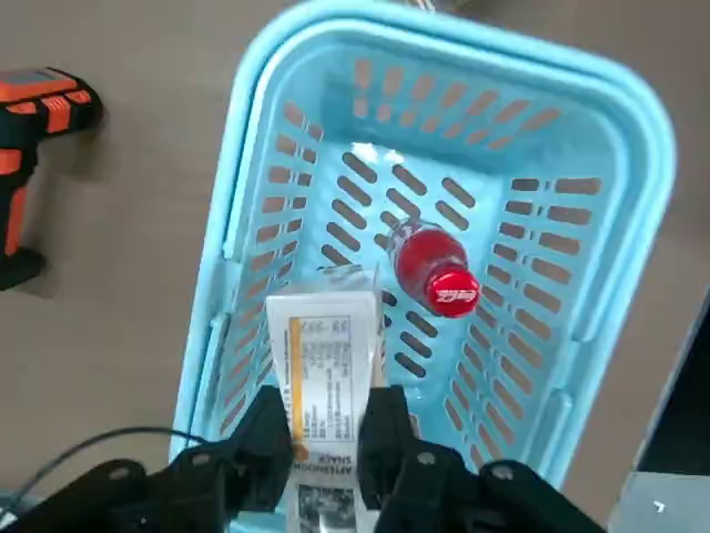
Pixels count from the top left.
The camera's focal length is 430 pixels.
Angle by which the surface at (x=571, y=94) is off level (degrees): 78
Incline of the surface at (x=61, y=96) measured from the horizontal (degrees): 70
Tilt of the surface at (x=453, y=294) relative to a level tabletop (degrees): 2
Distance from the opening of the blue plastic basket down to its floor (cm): 17.9
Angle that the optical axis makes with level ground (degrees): 79
